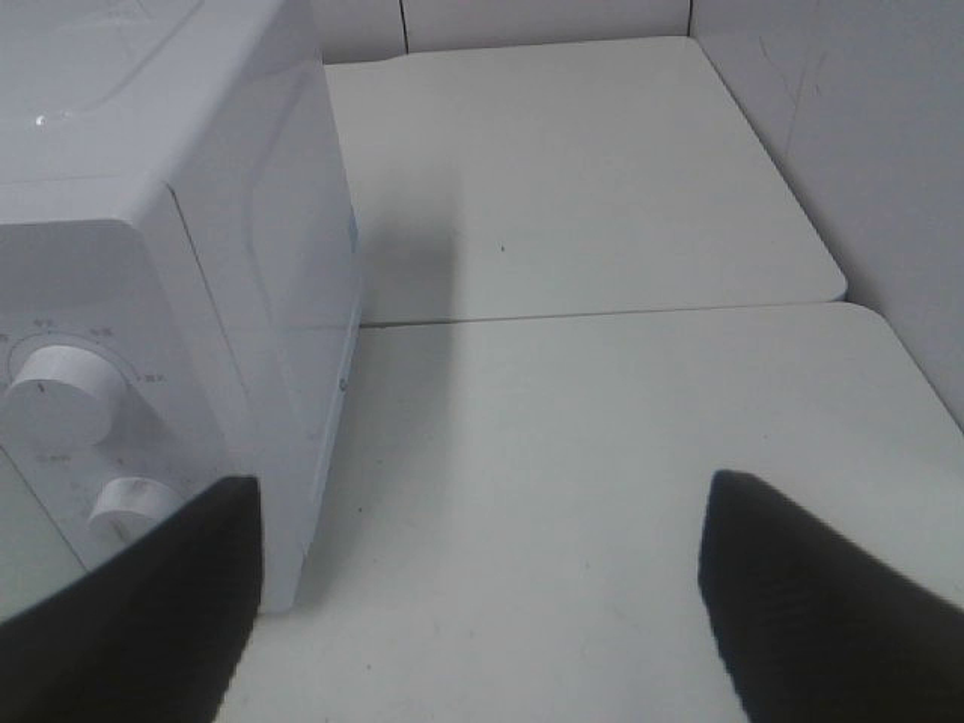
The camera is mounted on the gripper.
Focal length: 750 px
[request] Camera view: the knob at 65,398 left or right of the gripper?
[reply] left
